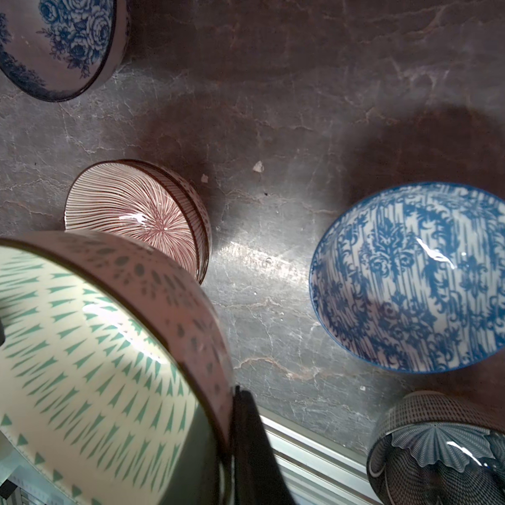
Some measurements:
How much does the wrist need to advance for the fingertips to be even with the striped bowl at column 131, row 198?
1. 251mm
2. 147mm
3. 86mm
2
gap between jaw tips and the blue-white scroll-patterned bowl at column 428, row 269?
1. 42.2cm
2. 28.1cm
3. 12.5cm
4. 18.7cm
4
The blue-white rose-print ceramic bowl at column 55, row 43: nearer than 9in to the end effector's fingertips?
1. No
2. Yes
1
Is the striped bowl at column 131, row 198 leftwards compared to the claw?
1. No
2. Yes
2
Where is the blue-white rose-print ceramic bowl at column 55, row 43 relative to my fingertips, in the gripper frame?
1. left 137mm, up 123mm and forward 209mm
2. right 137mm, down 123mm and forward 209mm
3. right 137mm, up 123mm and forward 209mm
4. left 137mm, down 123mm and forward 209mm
1
